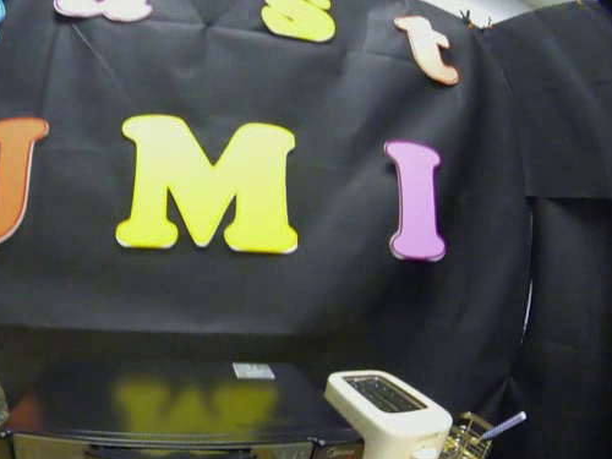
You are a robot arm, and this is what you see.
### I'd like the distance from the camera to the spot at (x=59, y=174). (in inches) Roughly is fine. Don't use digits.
twenty-three inches

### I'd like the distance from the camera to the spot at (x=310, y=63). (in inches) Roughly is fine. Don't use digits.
thirty-three inches

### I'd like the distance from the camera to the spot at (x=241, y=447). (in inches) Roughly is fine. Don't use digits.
ten inches

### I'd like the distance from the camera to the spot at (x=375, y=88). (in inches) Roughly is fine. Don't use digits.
thirty-four inches

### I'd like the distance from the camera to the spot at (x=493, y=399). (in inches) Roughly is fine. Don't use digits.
thirty-two inches

